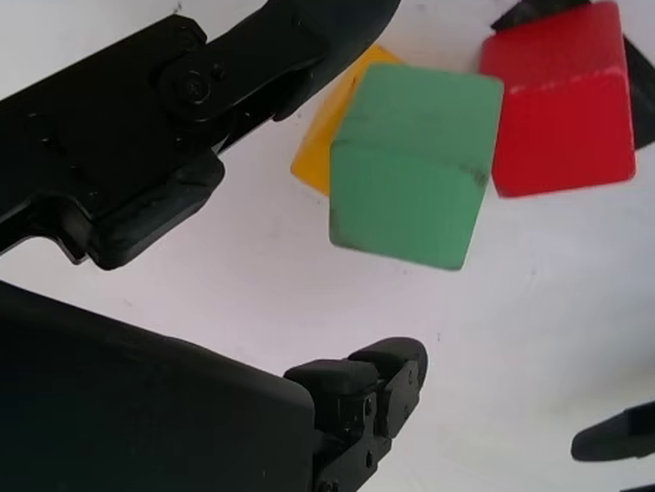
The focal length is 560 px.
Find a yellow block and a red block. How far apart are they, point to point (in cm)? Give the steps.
Yellow block: pixel (310, 164), depth ≈ 24.6 cm
Red block: pixel (564, 136), depth ≈ 19.5 cm
Difference across the image ≈ 8.6 cm
Depth difference = 24.6 − 19.5 = 5.1 cm
Straight-line distance = √(difference across the image² + depth difference²) = √(8.6² + 5.1²) = 10.0 cm
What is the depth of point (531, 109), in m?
0.19
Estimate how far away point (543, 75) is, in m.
0.19
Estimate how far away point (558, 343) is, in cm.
35.3
